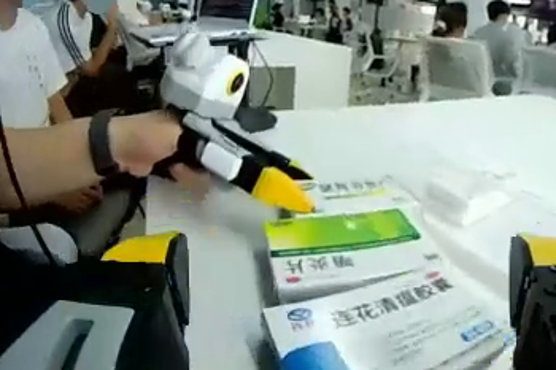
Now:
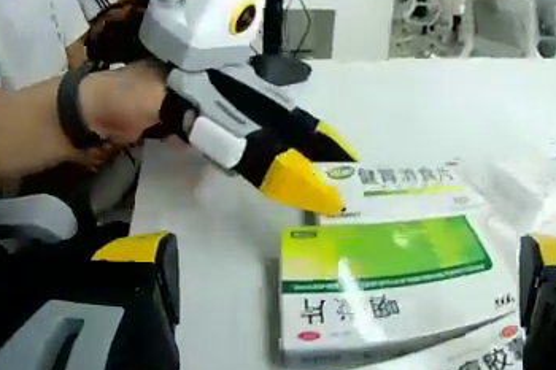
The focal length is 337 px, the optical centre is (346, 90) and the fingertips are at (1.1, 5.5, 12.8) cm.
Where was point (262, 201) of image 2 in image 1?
[249, 207]
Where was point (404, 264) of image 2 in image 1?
[355, 237]
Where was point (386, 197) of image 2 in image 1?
[341, 200]
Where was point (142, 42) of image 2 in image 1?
[160, 94]
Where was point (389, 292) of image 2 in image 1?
[346, 254]
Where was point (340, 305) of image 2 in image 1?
[313, 262]
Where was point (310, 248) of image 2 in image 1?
[288, 231]
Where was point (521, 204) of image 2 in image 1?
[448, 204]
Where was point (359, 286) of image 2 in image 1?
[325, 250]
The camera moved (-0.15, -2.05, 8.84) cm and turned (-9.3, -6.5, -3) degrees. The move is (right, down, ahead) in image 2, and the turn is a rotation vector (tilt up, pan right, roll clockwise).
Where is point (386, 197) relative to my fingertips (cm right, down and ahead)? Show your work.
Same point in image 1: (341, 200)
Lens distortion: small
Without the rotation = (341, 200) rotated by (9.3, 6.5, 3) degrees = (375, 143)
Disparity in y = 143 - 197 = -54 px
Pixels from centre = 143 - 90 = 53 px
Depth = (focal length * move down - pixels from centre * move ahead) / disparity = (337 * (-2.05) - 53 * 8.84) / (-54) = (-690.85 - 468.52) / (-54) = -1159.37 / (-54) = 21.5 cm
Right of the camera: about 2.6 cm
Down from the camera: about 7.1 cm
Offset = (right, down, depth) - fingertips = (2.6, 7.1, 21.5) - (1.1, 5.5, 12.8) = (1.5, 1.6, 8.7) cm
Between the fingers? no
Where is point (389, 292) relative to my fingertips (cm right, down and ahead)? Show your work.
Same point in image 1: (346, 254)
Lens distortion: too large to triangulate
Estimated depth: about 14.1 cm
Right of the camera: about 2.1 cm
Down from the camera: about 9.8 cm
Offset = (right, down, depth) - fingertips = (2.1, 9.8, 14.1) - (1.1, 5.5, 12.8) = (1.0, 4.3, 1.3) cm
Between the fingers? no
